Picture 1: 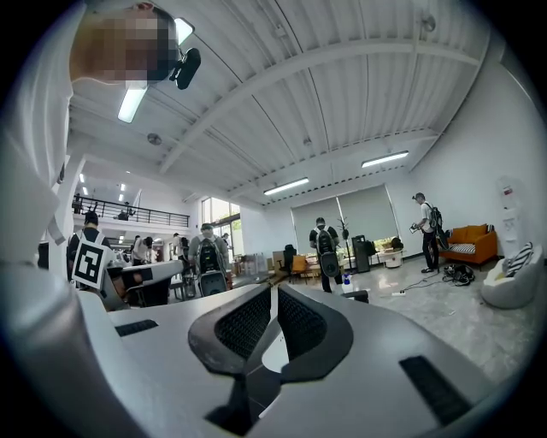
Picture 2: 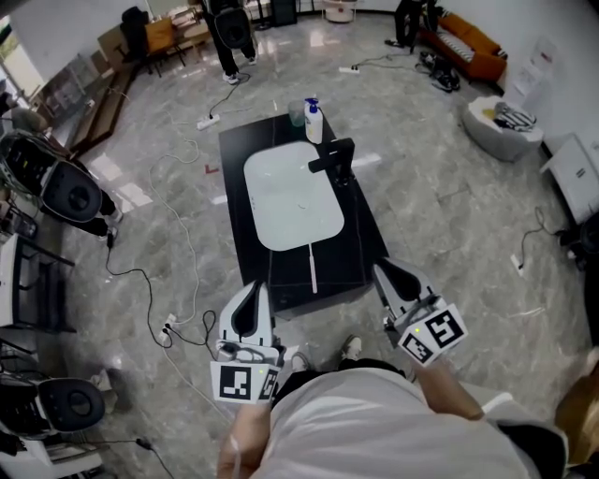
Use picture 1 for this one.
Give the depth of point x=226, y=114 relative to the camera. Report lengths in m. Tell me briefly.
Depth: 1.4 m.
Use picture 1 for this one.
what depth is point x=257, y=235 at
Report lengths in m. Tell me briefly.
It's 5.0 m away.
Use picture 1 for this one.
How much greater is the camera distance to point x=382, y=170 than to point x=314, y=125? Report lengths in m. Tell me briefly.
Point x=382, y=170 sits 1.6 m further back.
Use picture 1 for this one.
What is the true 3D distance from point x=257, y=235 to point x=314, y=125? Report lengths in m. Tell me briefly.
About 4.1 m, straight-line.
